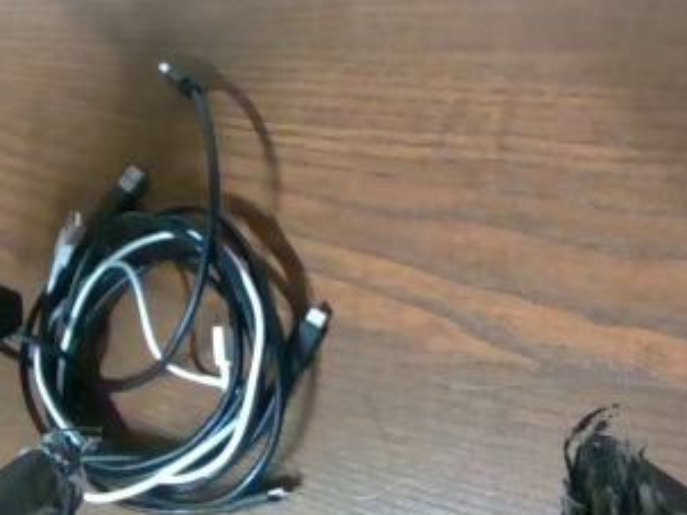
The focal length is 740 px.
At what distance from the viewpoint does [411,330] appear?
0.30m

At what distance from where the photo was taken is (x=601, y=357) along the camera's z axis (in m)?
0.27

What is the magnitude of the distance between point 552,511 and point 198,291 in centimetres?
16.6

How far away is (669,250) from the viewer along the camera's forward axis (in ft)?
0.88

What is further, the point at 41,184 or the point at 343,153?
the point at 41,184

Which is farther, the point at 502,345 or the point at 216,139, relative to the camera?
the point at 216,139

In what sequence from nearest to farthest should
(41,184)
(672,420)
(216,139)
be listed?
(672,420), (216,139), (41,184)

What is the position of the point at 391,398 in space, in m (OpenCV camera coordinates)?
(0.019, 0.056, 0.298)

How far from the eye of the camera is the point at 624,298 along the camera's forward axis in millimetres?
271

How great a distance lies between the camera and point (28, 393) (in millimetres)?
374

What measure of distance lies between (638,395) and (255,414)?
14.3cm

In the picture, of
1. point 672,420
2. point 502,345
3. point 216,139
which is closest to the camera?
point 672,420

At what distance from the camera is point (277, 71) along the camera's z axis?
36.1 centimetres

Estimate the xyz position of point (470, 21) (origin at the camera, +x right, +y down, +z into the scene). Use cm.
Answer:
(5.5, -10.3, 32.5)

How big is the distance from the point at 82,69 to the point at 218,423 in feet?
0.78

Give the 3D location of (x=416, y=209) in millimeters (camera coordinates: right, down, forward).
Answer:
(30, -20, 313)

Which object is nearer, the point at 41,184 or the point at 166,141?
the point at 166,141

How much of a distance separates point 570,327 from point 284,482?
13.1 centimetres

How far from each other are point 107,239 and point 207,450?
0.12 m

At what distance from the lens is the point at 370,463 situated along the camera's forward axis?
294 millimetres

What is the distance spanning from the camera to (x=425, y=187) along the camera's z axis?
31.4 cm

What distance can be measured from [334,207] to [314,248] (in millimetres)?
20

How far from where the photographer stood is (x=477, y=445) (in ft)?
0.92
